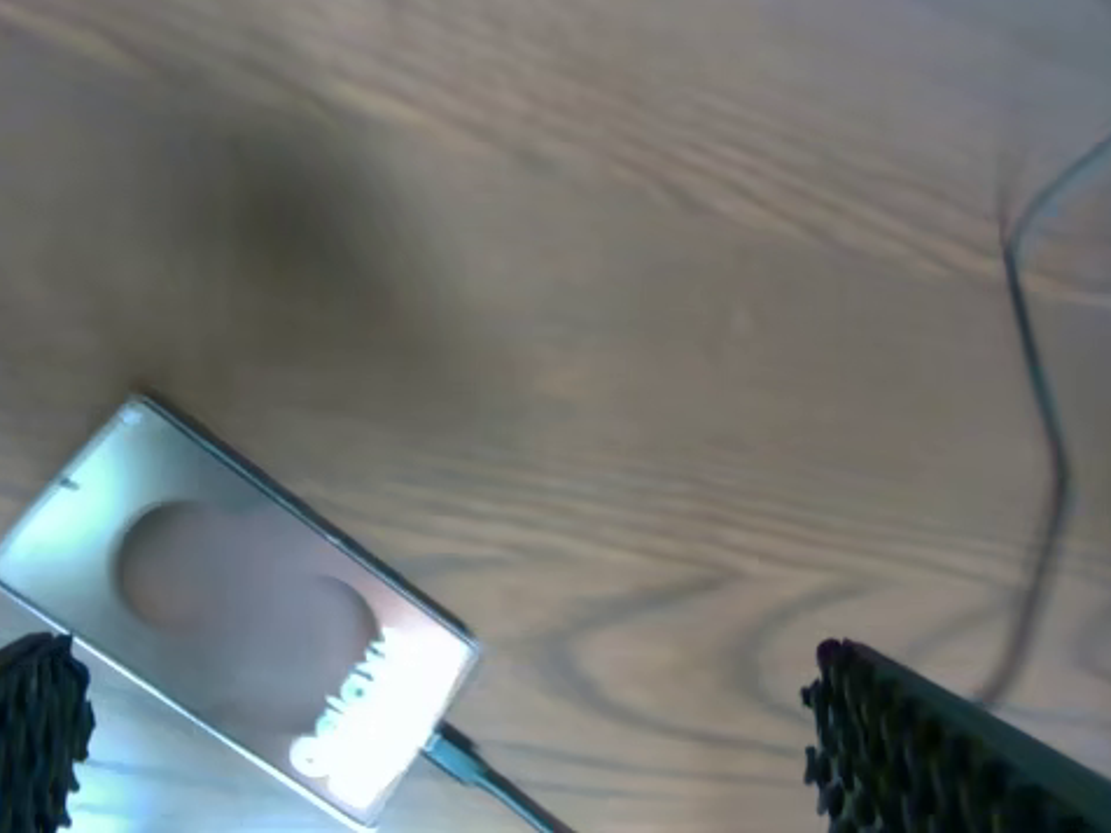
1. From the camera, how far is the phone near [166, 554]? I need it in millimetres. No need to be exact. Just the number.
273
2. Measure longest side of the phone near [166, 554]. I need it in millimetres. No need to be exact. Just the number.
167
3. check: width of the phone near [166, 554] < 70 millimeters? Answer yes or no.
no
